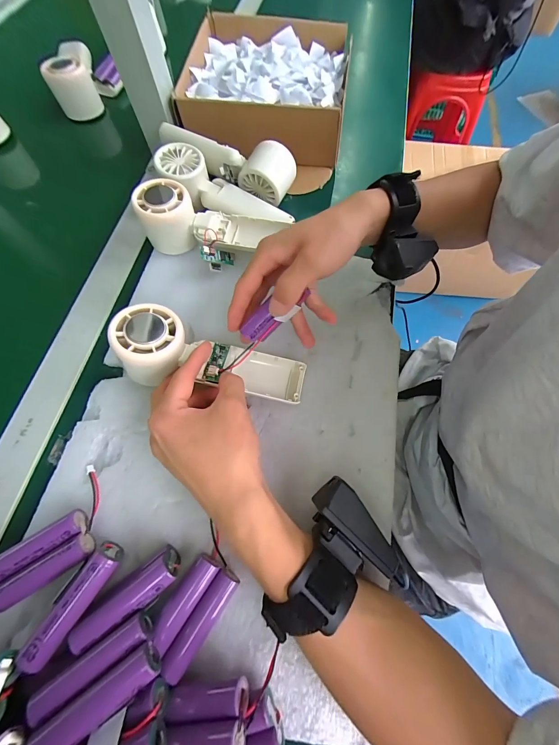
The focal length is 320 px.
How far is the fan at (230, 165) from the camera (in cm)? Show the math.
Endpoints: (162, 123), (291, 186)
Physical size: about 17.4 cm
Size in the image = sqrt((291 - 162)^2 + (186 - 123)^2) = 144 px
Distance from the camera = focal length * physical size / size in the image = 320 * 17.4 / 144 = 38.7 cm
